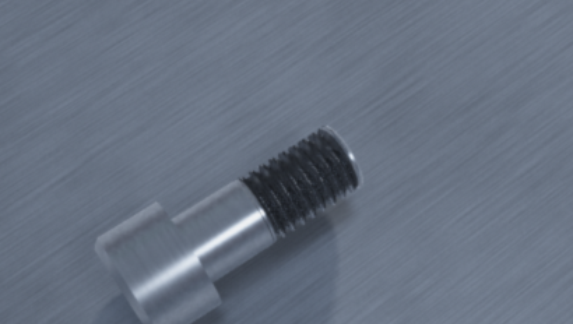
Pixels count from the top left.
The estimated depth of the bolt at (221, 232) from the camera is 25 cm.
The estimated depth of the spot at pixel (475, 105) from the camera is 29 cm.
The estimated depth of the spot at pixel (445, 21) from the camera is 29 cm.
The estimated depth of the spot at pixel (146, 145) from the camera is 28 cm.
